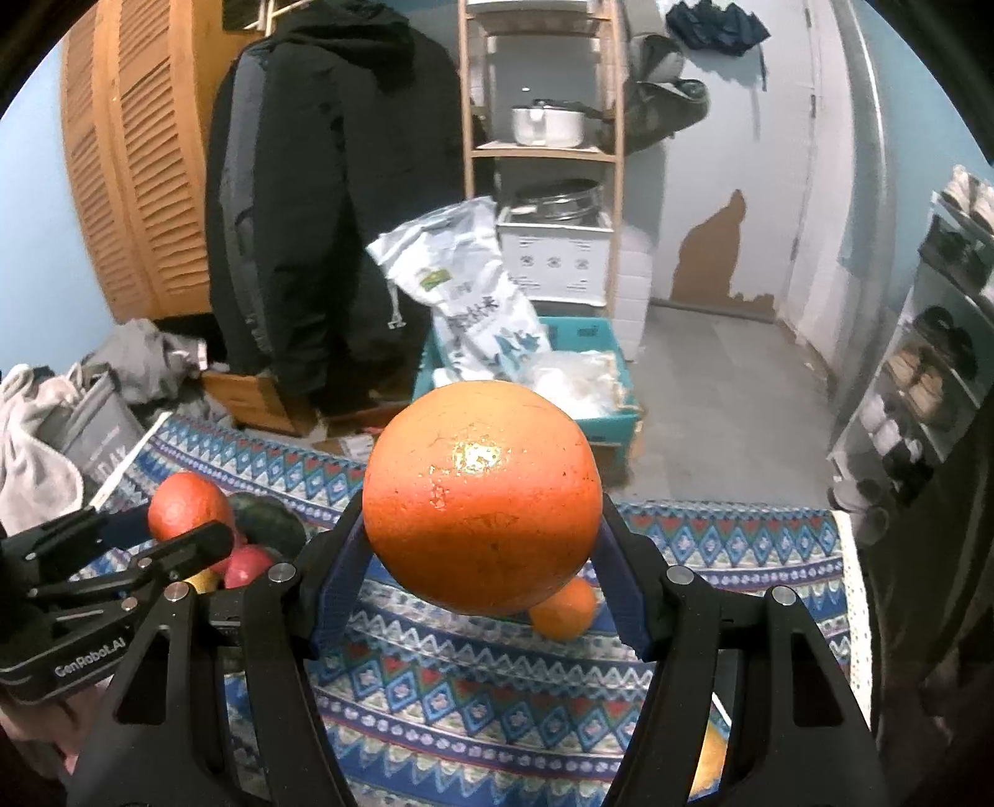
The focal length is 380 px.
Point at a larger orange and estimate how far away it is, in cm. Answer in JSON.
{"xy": [481, 488], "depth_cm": 8.6}
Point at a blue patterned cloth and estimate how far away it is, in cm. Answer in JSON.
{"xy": [440, 707], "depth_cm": 26.4}
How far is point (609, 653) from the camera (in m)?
0.301
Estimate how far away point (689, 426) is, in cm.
99.9
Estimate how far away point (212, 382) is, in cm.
94.7
